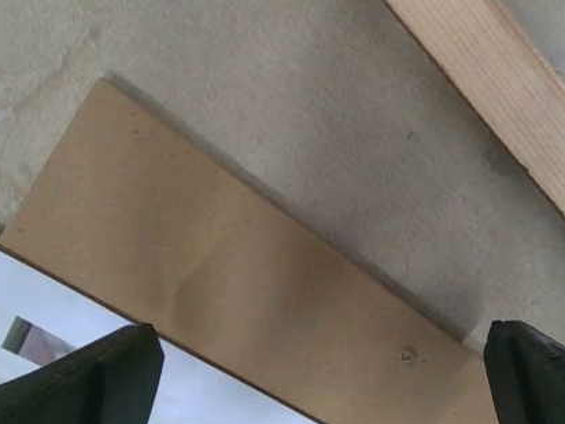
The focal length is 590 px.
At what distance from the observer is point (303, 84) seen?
14.5 cm

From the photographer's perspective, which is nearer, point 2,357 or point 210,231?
point 210,231

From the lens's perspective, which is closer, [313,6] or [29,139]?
[313,6]

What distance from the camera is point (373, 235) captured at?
15.4 centimetres

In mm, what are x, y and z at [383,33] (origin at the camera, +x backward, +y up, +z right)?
(-139, 42, 24)

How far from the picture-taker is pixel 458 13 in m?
0.128

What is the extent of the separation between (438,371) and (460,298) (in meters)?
0.022

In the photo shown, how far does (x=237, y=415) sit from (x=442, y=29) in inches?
4.70

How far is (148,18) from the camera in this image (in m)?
0.147

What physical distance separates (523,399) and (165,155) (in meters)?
0.103

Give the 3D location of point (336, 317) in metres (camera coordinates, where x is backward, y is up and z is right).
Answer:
(-0.160, -0.029, 0.015)

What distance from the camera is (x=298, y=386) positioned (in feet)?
0.551

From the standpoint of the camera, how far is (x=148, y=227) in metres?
0.160

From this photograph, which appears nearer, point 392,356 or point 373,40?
point 373,40

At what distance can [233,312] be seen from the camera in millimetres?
164

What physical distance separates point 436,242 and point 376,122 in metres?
0.035

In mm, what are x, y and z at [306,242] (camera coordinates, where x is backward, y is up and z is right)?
(-155, -8, 7)

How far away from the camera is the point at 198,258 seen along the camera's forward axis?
161 mm

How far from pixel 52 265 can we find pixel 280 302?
6.2 centimetres

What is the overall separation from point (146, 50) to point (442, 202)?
82mm

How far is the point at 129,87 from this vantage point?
15.2 cm
